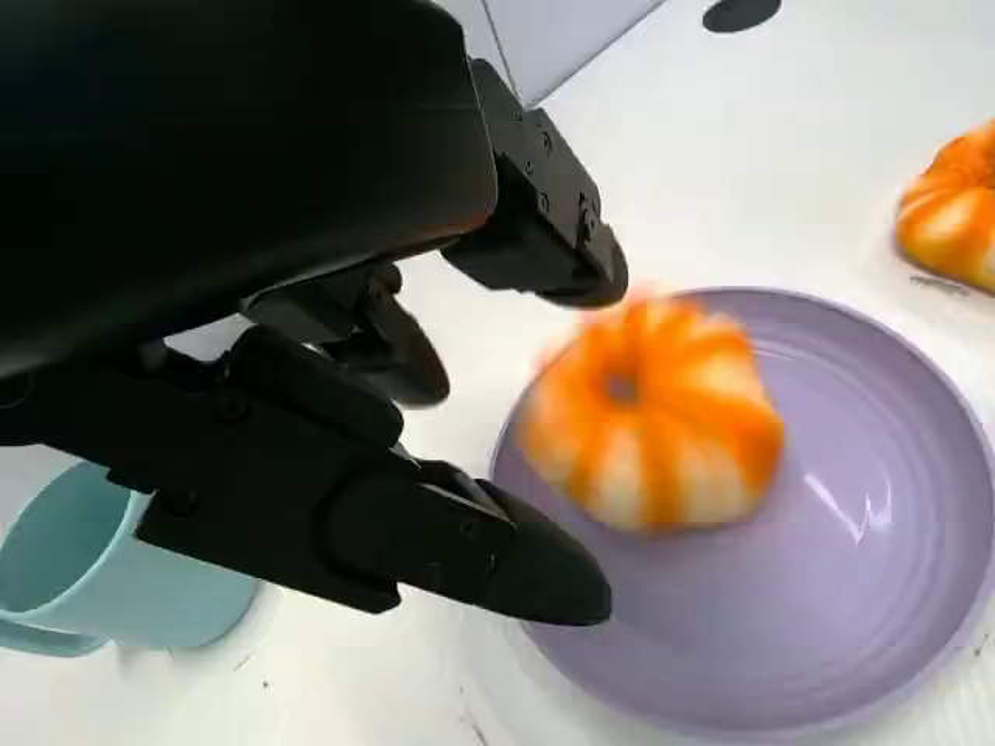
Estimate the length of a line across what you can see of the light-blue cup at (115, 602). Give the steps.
Physical span ≈ 10.1 cm
Edge pixels: (13, 524), (174, 647)
Span in the image = √((174 − 13)² + (647 − 524)²) = 203 px
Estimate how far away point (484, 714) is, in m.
0.259
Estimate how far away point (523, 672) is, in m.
0.263
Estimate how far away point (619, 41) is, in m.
0.497
